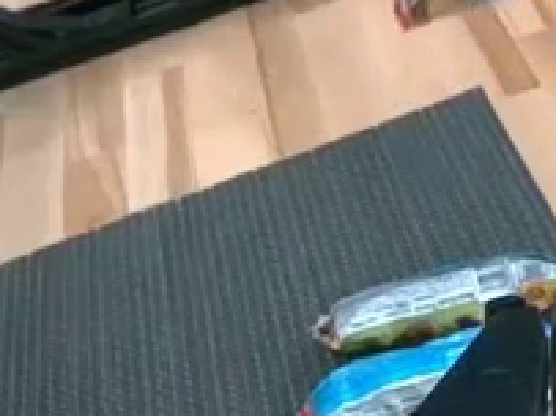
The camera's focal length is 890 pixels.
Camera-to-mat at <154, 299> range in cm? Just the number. 51.9
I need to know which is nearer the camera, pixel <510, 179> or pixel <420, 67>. pixel <510, 179>
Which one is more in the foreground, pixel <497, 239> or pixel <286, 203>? pixel <497, 239>
